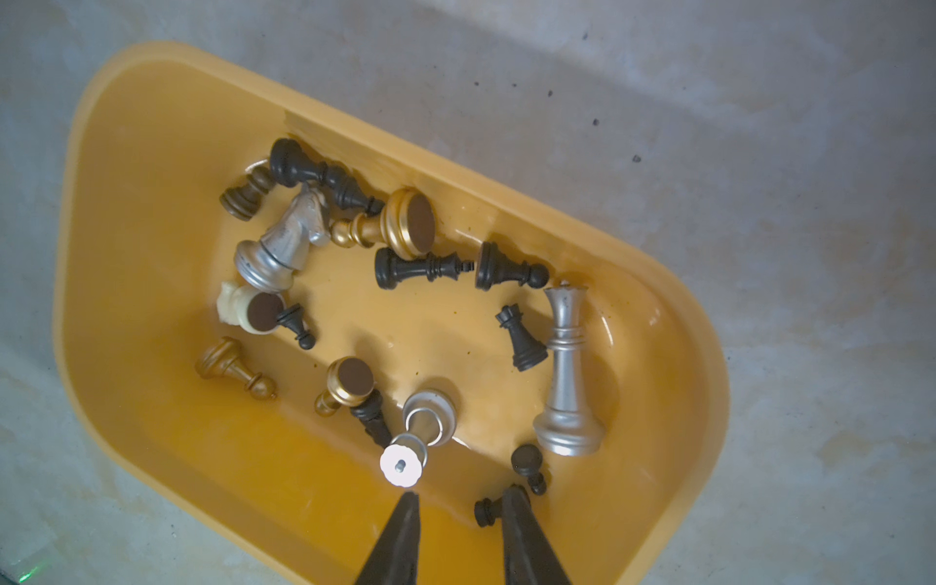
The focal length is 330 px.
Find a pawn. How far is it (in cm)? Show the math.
Pixel: (498, 269)
Edge pixels: (478, 264), (548, 279)
Size in pixels = √((548 − 478)² + (279 − 264)²) = 72 px
True size ≈ 3.2 cm
Depth = focal length × true size ÷ size in pixels = 330 × 3.2 ÷ 72 = 14.7 cm
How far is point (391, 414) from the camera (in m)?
0.186
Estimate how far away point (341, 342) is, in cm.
18.6
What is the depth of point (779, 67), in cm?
12.8
